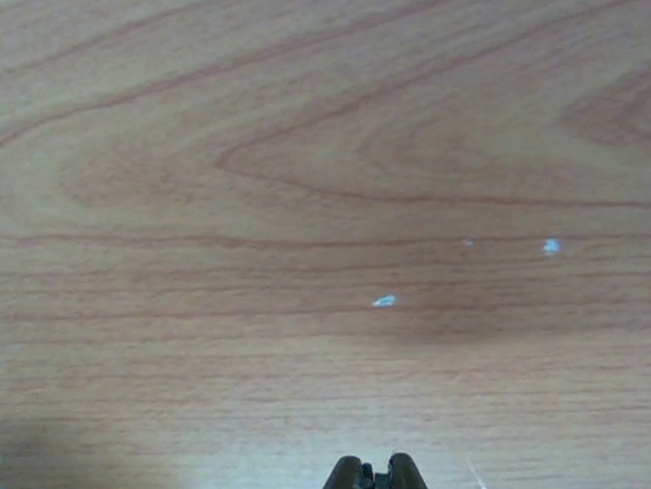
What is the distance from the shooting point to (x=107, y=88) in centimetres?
12.1

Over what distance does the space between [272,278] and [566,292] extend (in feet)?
0.199

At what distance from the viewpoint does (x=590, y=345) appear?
112mm

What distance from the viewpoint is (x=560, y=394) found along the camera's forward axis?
0.114 metres

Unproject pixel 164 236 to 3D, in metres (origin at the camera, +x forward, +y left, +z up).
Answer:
(0.122, 0.034, 0.001)

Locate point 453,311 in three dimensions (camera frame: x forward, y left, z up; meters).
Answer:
(0.115, -0.027, -0.014)

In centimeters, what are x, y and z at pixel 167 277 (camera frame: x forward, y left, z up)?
(12.3, 3.4, -0.7)

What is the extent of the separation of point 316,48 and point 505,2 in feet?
0.122

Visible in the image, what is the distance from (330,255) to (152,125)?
45 millimetres

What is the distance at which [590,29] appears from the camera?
106 millimetres

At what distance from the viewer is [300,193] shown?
11.7 centimetres

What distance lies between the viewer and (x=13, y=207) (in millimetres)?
127

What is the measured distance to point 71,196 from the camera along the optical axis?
0.124 m

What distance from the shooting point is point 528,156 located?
0.361ft

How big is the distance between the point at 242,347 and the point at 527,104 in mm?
77

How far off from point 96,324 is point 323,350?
5.1 centimetres

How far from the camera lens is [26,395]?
131 mm
